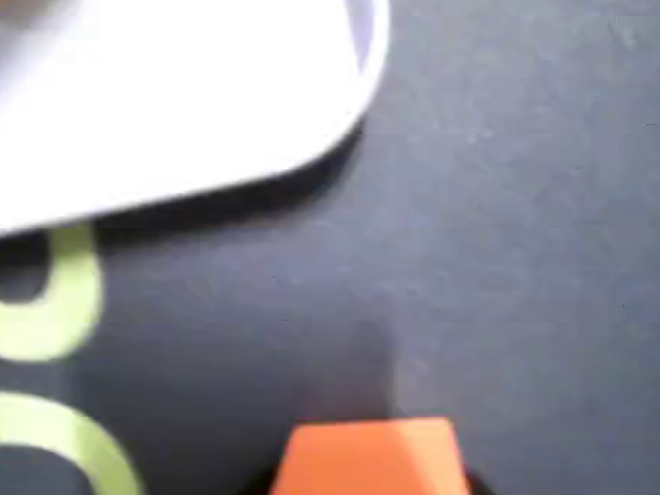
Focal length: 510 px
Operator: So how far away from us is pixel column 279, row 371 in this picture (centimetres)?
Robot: Depth: 8.7 centimetres.
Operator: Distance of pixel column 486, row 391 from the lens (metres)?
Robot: It's roughly 0.085 metres from the lens.
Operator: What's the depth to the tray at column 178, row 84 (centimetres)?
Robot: About 7.9 centimetres from the camera.
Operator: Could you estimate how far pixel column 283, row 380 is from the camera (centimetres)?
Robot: Looks like 8.7 centimetres.
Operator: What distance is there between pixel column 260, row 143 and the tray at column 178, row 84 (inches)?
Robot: I'd say 0.5 inches.
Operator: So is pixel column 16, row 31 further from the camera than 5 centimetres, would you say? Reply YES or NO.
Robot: YES
